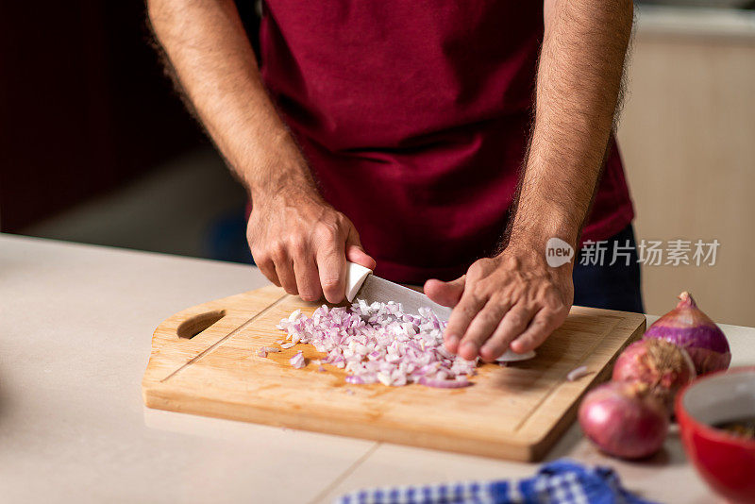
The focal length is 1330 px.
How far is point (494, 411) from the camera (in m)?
1.210
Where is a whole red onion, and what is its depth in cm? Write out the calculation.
Position in the image: (694, 335)
Edge pixels: (666, 313), (728, 365)
Size in pixels = √((728 - 666)² + (365 - 313)²) = 81 px
Actual size ≈ 7.5 cm
Distance = focal length · actual size / size in pixels = 1330 · 7.5 / 81 = 123.1 cm
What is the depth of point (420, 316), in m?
1.393
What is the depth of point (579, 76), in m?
1.475
